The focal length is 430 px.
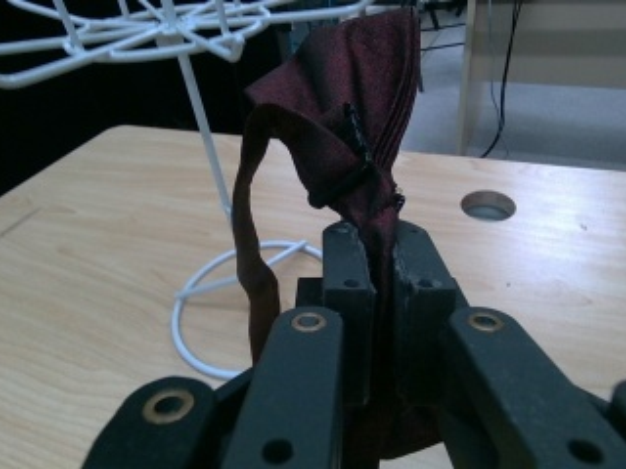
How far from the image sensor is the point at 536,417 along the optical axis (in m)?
0.05

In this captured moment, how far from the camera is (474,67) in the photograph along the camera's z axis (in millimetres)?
1375

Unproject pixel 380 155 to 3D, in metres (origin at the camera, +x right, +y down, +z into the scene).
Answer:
(0.017, -0.020, 0.104)

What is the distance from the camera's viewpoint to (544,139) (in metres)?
1.65

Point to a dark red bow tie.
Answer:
(353, 116)

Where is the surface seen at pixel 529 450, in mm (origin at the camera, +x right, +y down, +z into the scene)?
(24, 24, 46)

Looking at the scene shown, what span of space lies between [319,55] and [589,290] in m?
0.29

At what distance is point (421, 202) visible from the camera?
0.41 meters

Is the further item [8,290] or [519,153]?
[519,153]

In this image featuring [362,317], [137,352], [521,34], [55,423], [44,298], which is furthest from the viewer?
[521,34]

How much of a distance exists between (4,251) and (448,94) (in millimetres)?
2046

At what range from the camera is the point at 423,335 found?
7.7cm

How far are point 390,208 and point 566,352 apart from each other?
0.24m

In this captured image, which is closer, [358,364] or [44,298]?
[358,364]

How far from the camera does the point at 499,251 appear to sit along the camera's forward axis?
34.2 centimetres

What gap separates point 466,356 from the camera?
6.4 cm

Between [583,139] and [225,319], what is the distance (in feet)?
5.79

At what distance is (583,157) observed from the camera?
1521mm
